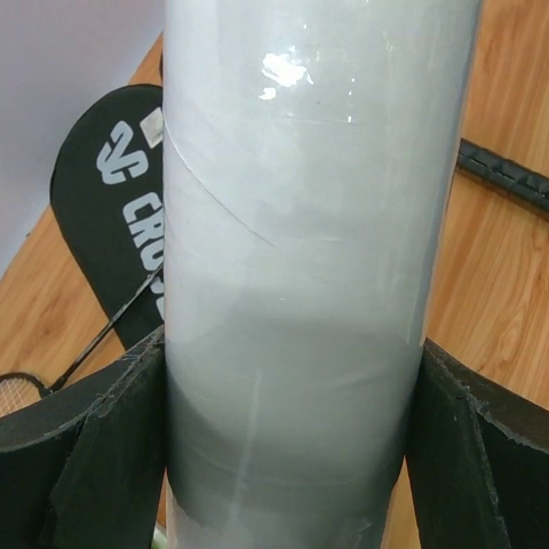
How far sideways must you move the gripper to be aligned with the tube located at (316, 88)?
right: 5 mm
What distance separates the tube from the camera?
about 79 mm
